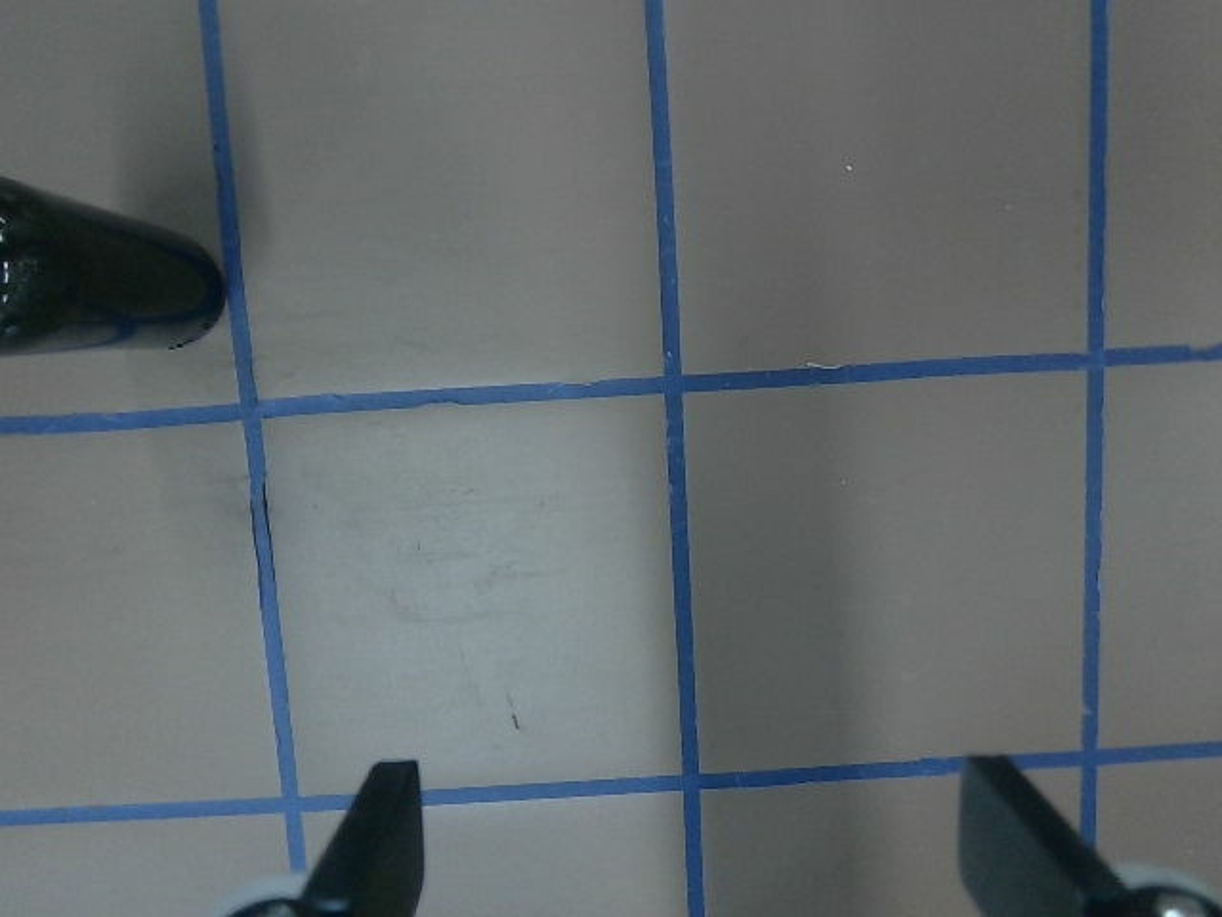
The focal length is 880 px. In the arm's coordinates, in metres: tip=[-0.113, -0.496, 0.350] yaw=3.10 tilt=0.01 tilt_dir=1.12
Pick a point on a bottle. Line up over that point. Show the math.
Bottle: at (90, 277)
Spot straight below the gripper: (639, 494)
Offset right in the picture ≈ -0.232 m
Offset up in the picture ≈ 0.112 m
Picture right, in the arm's axes = (cos(yaw), sin(yaw)) = (cos(3.10), sin(3.10)) = (-0.999, 0.042)
Picture up, in the arm's axes = (-sin(yaw), cos(yaw)) = (-0.042, -0.999)
Move = offset right · picture right + offset up · picture up = -0.232 · (-0.999, 0.042) + 0.112 · (-0.042, -0.999) = (0.227, -0.122) m
New position = tip + move = (-0.113, -0.496) + (0.227, -0.122) = (0.114, -0.618) m
Distance to move = √(0.227² + (-0.122)²) = 0.258 m
Lined up already (within 0.02 m)? 0.258 ≥ 0.02, so no
